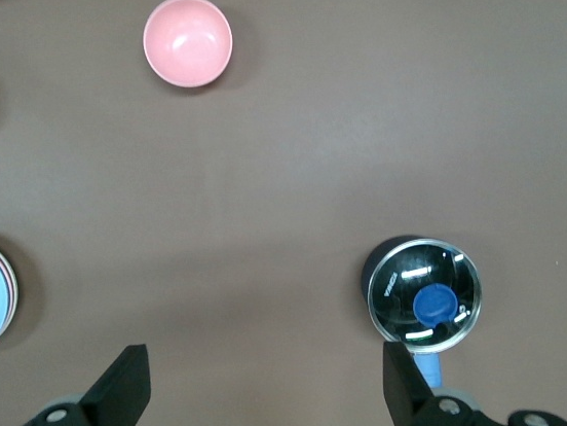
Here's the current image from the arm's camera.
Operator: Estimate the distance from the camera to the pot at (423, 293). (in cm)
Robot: Its depth is about 55.7 centimeters.
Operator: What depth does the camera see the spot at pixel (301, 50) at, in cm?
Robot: Its depth is about 65.0 centimeters.
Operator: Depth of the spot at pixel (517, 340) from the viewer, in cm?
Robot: Maybe 67.9 centimeters.
